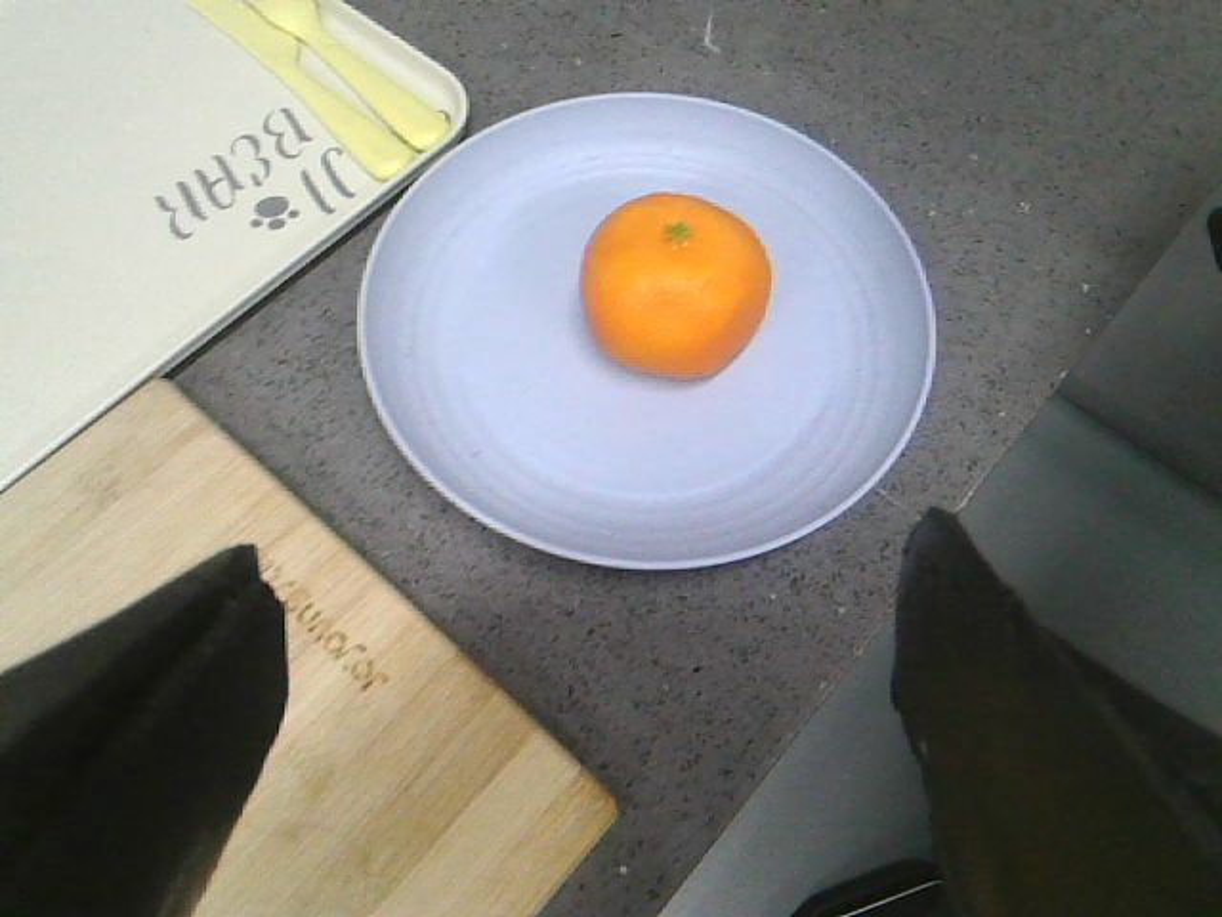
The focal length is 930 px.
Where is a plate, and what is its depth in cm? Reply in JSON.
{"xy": [592, 459], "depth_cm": 36.1}
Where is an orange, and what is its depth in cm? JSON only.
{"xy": [676, 272], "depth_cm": 33.0}
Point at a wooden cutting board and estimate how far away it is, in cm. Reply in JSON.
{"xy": [413, 797], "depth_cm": 29.6}
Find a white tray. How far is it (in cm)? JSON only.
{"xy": [172, 182], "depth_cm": 42.5}
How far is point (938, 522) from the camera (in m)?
0.104
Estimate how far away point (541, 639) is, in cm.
33.4
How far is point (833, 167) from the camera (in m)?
0.397
